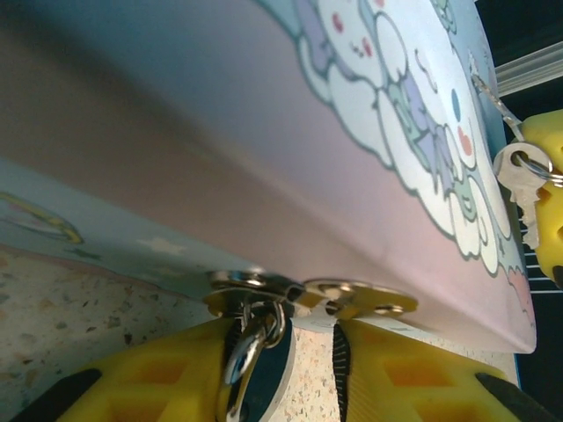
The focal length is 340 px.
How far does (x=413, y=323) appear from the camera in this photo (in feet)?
0.23

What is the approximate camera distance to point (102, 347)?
3.15 inches

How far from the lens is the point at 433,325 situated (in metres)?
0.07

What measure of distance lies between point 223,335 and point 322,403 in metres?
0.08

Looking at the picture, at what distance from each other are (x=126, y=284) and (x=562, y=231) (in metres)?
0.12

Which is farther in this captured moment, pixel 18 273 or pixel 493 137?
pixel 493 137

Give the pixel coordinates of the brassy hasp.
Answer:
(347,300)

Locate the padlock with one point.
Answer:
[257, 352]

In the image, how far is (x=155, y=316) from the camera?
0.299ft

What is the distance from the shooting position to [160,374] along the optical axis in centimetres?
6.9

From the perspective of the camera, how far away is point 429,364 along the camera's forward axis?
0.07 m

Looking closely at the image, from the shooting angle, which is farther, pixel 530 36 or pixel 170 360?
pixel 530 36

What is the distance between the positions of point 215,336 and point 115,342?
0.086 ft

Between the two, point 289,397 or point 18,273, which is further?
point 289,397

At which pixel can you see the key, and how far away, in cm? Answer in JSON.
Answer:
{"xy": [518, 176], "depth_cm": 9.4}

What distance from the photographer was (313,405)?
131mm

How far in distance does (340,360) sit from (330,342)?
0.220 ft

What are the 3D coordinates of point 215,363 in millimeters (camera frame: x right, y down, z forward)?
(-13, 30, 66)

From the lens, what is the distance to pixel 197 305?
4.00 inches

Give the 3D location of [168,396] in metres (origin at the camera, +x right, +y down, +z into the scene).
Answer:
(-0.019, 0.031, 0.057)
